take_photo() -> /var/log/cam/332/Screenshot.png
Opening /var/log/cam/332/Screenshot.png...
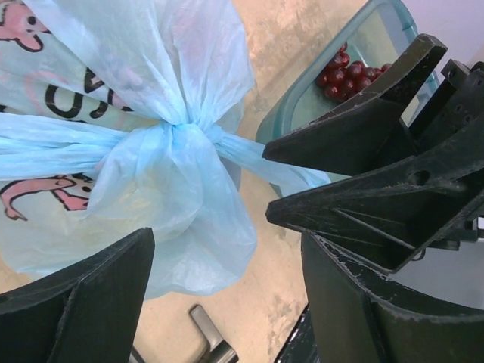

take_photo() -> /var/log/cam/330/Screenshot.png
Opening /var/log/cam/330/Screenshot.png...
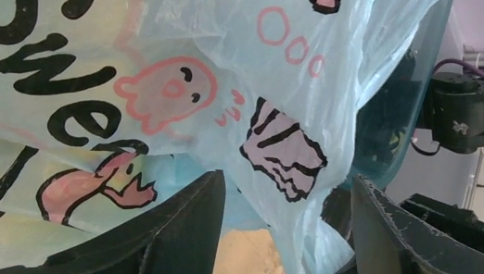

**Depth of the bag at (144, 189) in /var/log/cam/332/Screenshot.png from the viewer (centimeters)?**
20.5

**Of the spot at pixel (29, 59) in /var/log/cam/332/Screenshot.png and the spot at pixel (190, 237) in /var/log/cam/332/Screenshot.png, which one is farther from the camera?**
spot at pixel (190, 237) in /var/log/cam/332/Screenshot.png

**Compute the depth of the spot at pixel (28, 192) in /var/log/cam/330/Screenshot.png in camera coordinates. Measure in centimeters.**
18.5

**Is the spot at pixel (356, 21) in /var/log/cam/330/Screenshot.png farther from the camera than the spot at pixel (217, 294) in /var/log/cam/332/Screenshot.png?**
Nope

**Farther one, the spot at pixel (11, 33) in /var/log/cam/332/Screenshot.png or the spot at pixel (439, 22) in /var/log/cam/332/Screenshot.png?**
spot at pixel (439, 22) in /var/log/cam/332/Screenshot.png

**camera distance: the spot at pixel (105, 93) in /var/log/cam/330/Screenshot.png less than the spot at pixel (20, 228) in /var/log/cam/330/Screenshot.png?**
Yep

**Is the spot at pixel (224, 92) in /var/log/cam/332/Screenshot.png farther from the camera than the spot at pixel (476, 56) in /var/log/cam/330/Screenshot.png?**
Nope

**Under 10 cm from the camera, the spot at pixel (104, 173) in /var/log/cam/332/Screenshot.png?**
Nope

